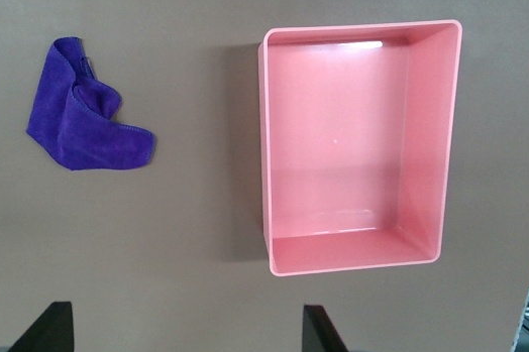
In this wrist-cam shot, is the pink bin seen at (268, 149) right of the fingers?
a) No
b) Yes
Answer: b) Yes
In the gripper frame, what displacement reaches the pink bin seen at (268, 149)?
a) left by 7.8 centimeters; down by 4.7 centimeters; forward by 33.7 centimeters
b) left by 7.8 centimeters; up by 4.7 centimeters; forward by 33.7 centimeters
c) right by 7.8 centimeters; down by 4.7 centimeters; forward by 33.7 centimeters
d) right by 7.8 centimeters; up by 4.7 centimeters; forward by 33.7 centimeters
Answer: d) right by 7.8 centimeters; up by 4.7 centimeters; forward by 33.7 centimeters
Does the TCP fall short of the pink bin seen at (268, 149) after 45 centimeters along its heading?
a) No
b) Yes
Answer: a) No
